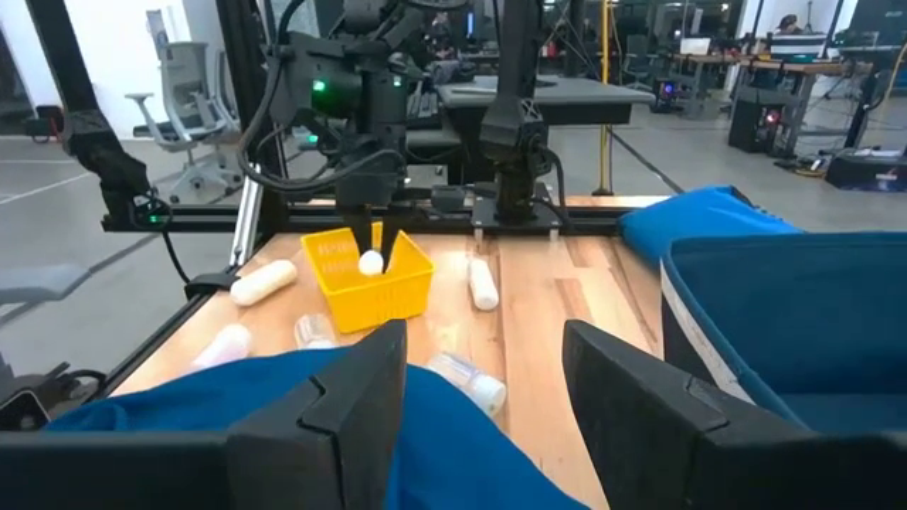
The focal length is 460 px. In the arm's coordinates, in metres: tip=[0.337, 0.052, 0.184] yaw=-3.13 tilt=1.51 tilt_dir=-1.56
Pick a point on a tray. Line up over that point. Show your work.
Tray: at (404, 288)
Where the gripper would land: below the picture
Gap right in the picture ≈ -0.058 m
Gap up in the picture ≈ 0.316 m
Picture right, in the arm's axes = (cos(yaw), sin(yaw)) = (cos(-3.13), sin(-3.13)) = (-1.000, -0.012)
Picture up, in the arm's axes = (-sin(yaw), cos(yaw)) = (0.012, -1.000)
Move = gap right · picture right + gap up · picture up = -0.058 · (-1.000, -0.012) + 0.316 · (0.012, -1.000) = (0.062, -0.315) m
New position = tip + move = (0.337, 0.052) + (0.062, -0.315) = (0.399, -0.263) m
Length of the move = √(0.062² + (-0.315)²) = 0.321 m
Lined up before the move (within 0.02 m)? 0.321 ≥ 0.02, so no
